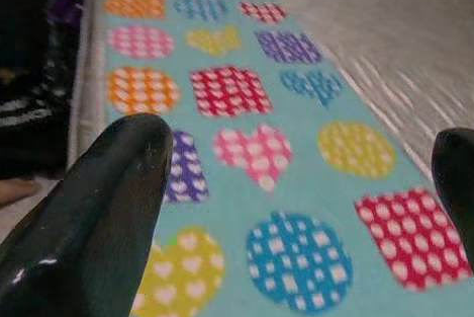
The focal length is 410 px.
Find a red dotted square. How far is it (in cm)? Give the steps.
Position in the image: (413, 234)
Edge pixels: (390, 194), (443, 283)
Size in pixels = sqrt((443 - 390)**2 + (283 - 194)**2) = 104 px
Physical size ~ 13.8 cm
Distance = focal length * physical size / size in pixels = 410 * 13.8 / 104 = 54.4 cm
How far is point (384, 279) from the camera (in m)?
0.483
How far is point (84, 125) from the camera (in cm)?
61.2
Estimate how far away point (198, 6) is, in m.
0.970
